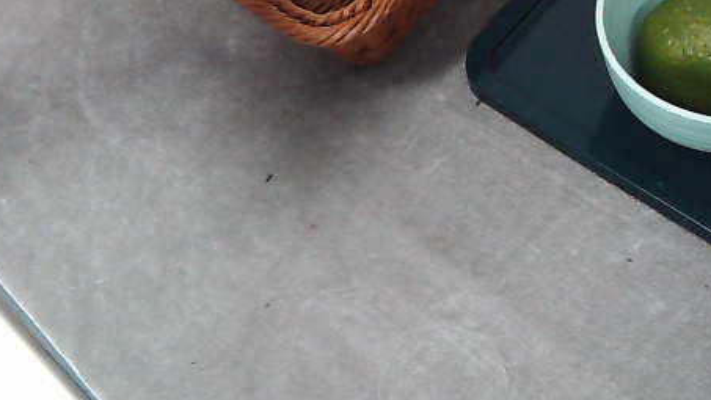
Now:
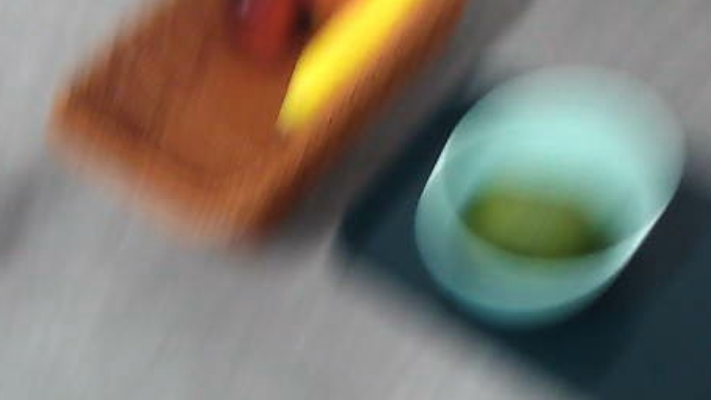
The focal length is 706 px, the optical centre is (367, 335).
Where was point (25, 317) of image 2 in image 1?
[122, 141]
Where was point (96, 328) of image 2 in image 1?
[197, 156]
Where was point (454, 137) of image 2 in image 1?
out of view
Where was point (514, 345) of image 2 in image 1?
[687, 194]
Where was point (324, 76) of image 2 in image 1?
out of view
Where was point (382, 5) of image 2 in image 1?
out of view
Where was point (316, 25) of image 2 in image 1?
out of view
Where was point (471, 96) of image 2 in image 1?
out of view
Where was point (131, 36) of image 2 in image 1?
out of view
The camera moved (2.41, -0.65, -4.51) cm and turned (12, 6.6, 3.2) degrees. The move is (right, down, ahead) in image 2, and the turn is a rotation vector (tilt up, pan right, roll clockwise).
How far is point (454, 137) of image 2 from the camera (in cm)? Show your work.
Match in image 1: out of view, so can't triangulate
Estimated depth ≈ 47.9 cm
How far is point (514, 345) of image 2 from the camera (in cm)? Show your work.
Match in image 1: (687, 194)
Lens distortion: small
Without the rotation = (687, 194) rotated by (-12, -6.6, -3.2) degrees = (584, 332)
Parallax in x = 584 - 514 = 70 px
Pixels from centre = 584 - 367 = 217 px
Depth = (focal length * move right - pixels from centre * move ahead) / parallax = (706 * 2.41 - 217 * (-4.51)) / 70 = (1701.46 - (-978.67)) / 70 = 2680.13 / 70 = 38.3 cm
